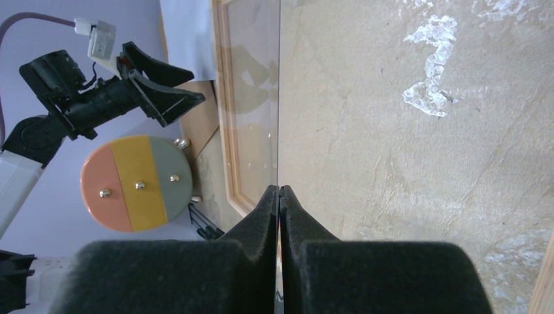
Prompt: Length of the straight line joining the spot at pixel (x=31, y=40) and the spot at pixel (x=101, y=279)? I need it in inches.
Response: 35.9

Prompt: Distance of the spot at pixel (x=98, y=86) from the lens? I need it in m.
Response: 0.448

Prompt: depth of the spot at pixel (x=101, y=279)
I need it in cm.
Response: 3.1

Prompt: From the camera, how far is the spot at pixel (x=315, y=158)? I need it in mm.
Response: 297

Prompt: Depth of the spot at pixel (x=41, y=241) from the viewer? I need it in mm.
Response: 706

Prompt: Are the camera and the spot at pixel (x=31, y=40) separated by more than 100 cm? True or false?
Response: False

